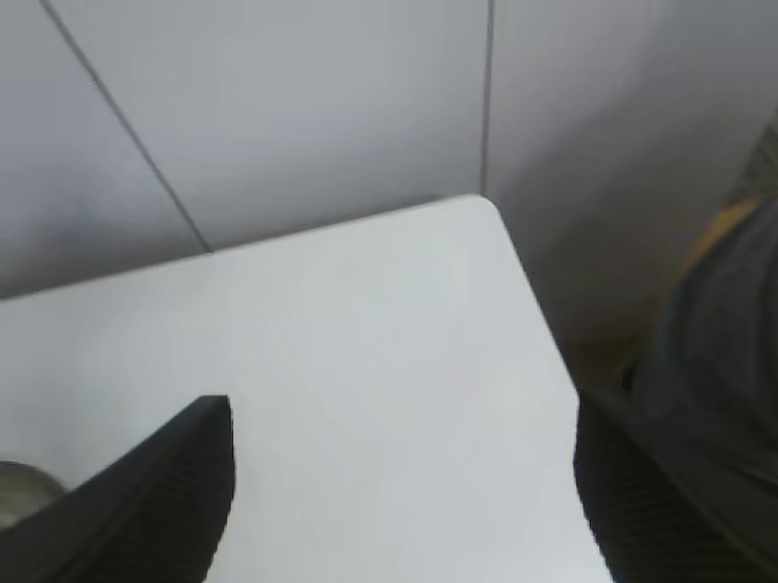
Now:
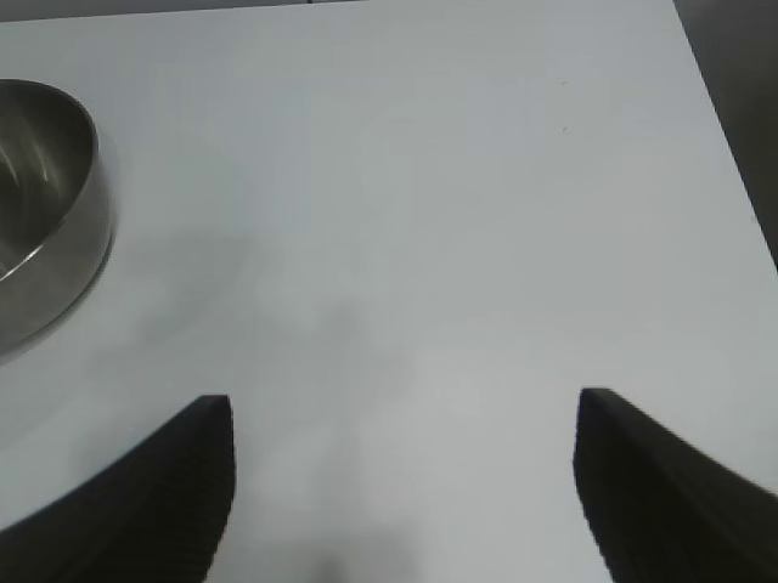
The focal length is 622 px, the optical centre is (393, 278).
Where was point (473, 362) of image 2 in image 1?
out of view
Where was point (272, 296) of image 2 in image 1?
out of view
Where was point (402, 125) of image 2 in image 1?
[289, 385]
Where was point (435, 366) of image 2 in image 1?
out of view
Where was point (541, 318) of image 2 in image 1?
[426, 560]
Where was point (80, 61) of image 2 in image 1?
out of view
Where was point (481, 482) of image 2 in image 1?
out of view
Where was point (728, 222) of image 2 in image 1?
[546, 434]
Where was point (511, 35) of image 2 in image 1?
[361, 271]
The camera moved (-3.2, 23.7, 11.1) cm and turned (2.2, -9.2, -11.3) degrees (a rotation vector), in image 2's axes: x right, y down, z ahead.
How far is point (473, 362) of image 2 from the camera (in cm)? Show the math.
Same point in image 1: out of view, so can't triangulate
Estimated depth ≈ 37.4 cm
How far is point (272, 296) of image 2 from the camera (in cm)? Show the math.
Same point in image 1: out of view, so can't triangulate
Estimated depth ≈ 40.7 cm
